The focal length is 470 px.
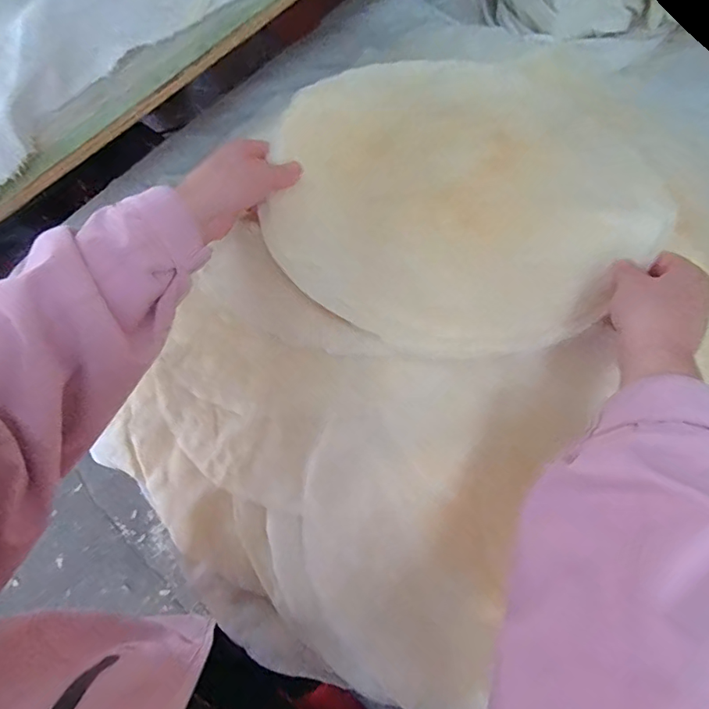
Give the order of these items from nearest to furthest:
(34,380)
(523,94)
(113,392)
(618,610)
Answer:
(618,610) → (34,380) → (113,392) → (523,94)

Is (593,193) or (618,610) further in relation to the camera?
(593,193)

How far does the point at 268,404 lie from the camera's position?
0.395 metres

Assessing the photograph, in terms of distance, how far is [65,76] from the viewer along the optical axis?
0.417m

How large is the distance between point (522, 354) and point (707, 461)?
160 millimetres

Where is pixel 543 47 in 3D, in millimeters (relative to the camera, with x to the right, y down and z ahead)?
(236, -385, 586)

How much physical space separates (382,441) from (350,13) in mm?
658

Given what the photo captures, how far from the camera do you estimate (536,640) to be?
0.761 ft

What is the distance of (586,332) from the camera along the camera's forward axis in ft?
1.261

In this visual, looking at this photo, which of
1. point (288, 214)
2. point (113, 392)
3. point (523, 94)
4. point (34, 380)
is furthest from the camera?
point (523, 94)

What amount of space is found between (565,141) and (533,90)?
10.4 cm

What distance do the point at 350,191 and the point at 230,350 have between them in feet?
0.605

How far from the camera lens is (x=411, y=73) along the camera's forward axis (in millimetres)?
516

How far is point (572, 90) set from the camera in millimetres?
539

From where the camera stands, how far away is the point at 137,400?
43.6 cm

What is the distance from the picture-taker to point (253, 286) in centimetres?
42.3

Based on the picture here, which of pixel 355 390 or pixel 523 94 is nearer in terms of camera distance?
pixel 355 390

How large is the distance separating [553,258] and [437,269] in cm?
9.6

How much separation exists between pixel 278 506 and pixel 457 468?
5.88 inches

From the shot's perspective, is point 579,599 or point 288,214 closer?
point 579,599

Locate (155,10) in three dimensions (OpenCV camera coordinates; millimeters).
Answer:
(-192, -333, 453)

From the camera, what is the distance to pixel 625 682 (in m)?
0.189

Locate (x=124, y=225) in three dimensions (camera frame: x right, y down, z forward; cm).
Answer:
(-15.8, -8.9, 32.1)
